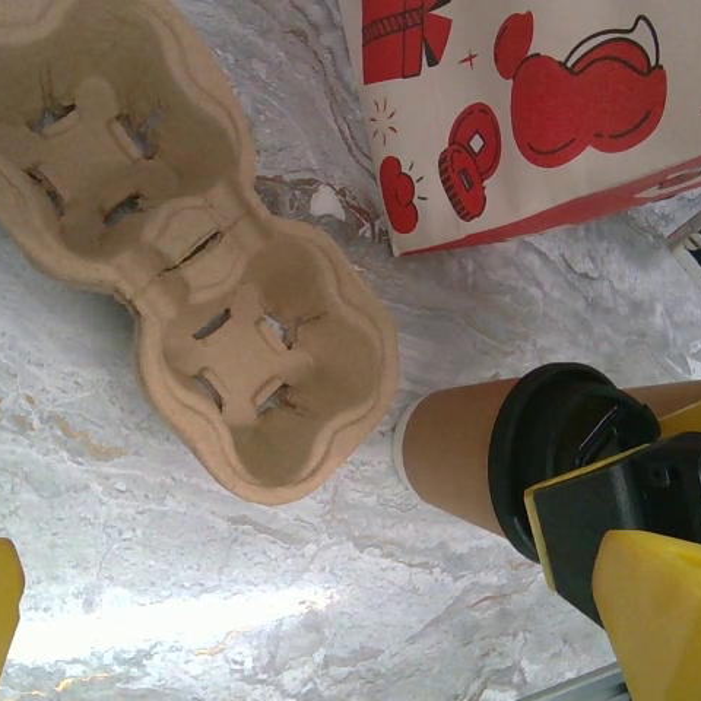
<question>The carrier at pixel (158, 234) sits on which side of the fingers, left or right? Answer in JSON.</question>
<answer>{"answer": "left"}</answer>
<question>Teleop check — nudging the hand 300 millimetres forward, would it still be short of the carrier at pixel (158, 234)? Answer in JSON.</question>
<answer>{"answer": false}</answer>
